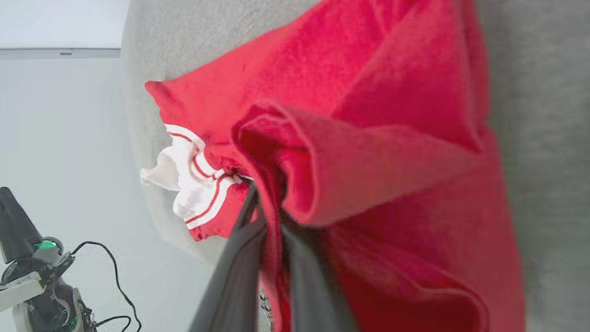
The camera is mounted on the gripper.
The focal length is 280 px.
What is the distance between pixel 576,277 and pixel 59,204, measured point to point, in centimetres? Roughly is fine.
I get 109 centimetres.
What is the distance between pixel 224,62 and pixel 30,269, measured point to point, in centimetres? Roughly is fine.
I get 30 centimetres.
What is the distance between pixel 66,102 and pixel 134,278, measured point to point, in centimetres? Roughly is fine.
I get 63 centimetres.
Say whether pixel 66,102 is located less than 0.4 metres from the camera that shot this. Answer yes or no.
No.
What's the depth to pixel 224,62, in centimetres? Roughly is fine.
Roughly 23 centimetres.
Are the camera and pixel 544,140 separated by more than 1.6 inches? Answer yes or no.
Yes.
